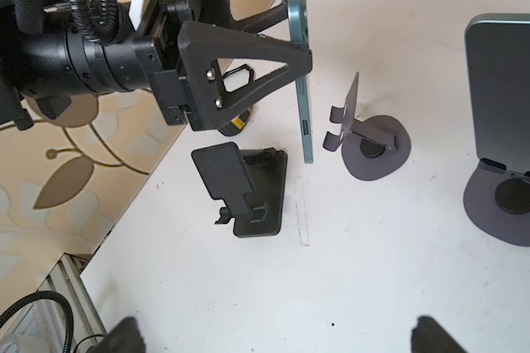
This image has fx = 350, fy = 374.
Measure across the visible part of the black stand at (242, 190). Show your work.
True size ≈ 10.5 cm
Opposite edges: (205, 187), (284, 194)
Size in pixels = √((284 - 205)² + (194 - 187)²) = 79 px
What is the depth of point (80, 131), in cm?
59.8
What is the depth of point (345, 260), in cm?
38.1
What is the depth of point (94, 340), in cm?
49.5
